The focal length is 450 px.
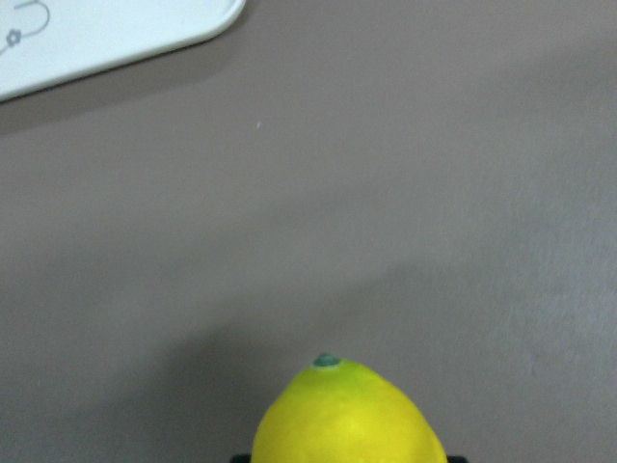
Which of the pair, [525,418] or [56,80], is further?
[56,80]

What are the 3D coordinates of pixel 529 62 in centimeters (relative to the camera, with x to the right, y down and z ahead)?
(11.9, -9.1, 24.1)

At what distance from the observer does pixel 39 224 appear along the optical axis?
0.25 meters

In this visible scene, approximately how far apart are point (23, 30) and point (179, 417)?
241mm

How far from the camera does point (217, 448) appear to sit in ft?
0.75

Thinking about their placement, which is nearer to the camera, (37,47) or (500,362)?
(500,362)

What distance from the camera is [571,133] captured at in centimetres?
23.5

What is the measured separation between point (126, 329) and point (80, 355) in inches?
1.14

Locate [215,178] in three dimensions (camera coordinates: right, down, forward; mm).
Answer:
(-52, -28, 247)

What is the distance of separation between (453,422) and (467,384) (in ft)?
0.07

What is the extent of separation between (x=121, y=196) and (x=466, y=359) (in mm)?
204

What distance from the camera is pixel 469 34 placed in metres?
0.24

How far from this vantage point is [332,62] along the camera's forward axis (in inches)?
9.82

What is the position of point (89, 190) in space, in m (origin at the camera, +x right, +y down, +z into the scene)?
(-0.124, -0.022, 0.251)

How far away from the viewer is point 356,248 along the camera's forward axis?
23.6 centimetres

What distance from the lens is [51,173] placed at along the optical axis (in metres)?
0.25

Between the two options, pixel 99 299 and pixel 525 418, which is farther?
pixel 99 299

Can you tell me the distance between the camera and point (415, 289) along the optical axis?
0.758 ft

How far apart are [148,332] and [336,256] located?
0.11 metres

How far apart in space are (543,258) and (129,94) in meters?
0.24

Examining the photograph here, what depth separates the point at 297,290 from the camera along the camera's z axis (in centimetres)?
23.6
